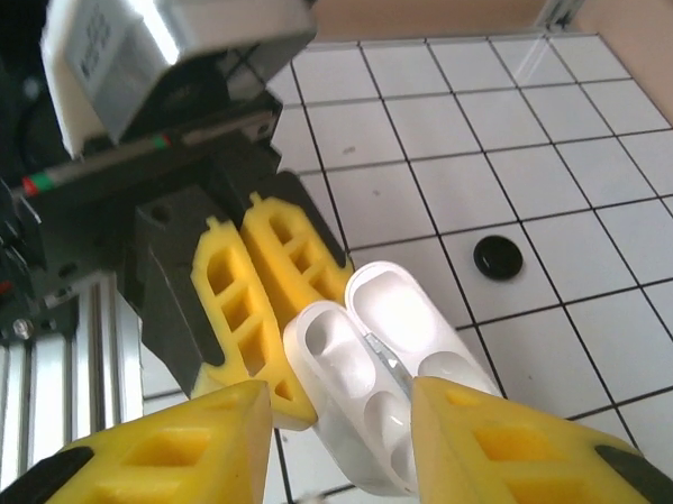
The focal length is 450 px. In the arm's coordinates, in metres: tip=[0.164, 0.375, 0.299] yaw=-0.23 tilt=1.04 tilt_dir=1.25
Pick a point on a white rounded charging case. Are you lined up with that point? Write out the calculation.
White rounded charging case: pixel (361, 403)
Where the gripper would land if it went straight down: (321, 432)
Offset right in the picture: about 0.009 m
Offset up in the picture: about 0.005 m
Picture right, in the arm's axes = (cos(yaw), sin(yaw)) = (cos(-0.23), sin(-0.23)) = (0.974, -0.228)
Picture up, in the arm's axes = (-sin(yaw), cos(yaw)) = (0.228, 0.974)
Move = offset right * picture right + offset up * picture up = 0.009 * (0.974, -0.228) + 0.005 * (0.228, 0.974) = (0.010, 0.003) m
Target = tip + move = (0.164, 0.375) + (0.010, 0.003) = (0.174, 0.378) m
Distance to move = sqrt(0.010^2 + 0.003^2) = 0.010 m
Lined up (within 0.02 m)? 0.010 < 0.02, so yes
